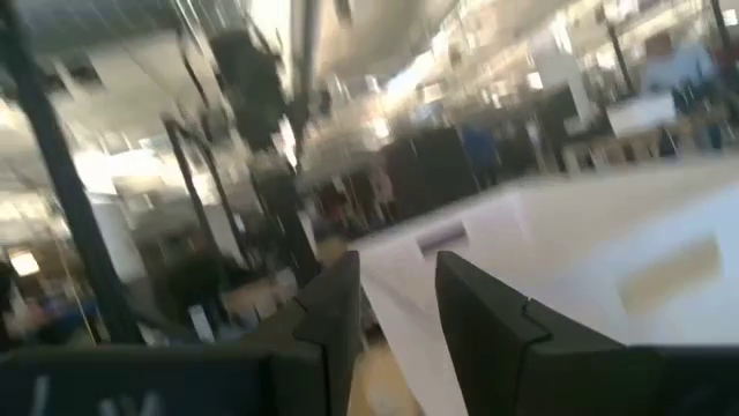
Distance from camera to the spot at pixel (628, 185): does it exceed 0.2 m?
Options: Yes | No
Yes

